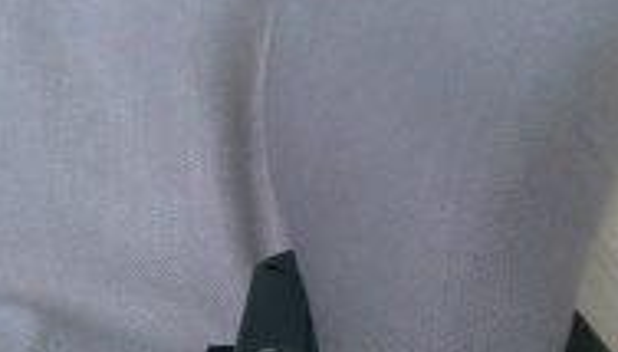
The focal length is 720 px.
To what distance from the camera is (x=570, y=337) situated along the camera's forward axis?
82 mm

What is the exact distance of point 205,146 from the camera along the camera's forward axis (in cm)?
12.6

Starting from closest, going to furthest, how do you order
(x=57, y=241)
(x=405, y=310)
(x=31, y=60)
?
(x=405, y=310) → (x=57, y=241) → (x=31, y=60)

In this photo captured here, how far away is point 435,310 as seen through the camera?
74 millimetres

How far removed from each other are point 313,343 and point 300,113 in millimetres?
33

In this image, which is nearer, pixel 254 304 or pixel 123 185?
pixel 254 304

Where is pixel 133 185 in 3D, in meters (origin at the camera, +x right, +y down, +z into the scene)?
(-0.030, 0.002, 0.124)

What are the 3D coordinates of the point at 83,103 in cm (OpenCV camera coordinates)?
(-4.2, -1.3, 13.7)

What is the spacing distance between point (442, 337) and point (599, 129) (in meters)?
0.034

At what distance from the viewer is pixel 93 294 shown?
113 millimetres

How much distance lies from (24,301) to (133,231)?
20 millimetres

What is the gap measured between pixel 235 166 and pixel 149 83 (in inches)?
1.06

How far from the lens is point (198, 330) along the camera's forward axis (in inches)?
4.19

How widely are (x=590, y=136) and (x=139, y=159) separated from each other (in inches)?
3.00

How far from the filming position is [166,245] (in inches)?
4.59

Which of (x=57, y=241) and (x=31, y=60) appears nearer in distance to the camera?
(x=57, y=241)

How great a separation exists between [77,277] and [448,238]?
0.066 meters

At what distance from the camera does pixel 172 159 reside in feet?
0.414

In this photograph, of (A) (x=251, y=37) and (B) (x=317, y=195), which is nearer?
(B) (x=317, y=195)

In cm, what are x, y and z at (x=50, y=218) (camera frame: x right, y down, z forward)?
(-4.4, 0.8, 12.3)

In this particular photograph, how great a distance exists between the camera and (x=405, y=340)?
0.074 metres

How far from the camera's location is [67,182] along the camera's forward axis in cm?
12.7

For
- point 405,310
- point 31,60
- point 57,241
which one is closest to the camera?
point 405,310
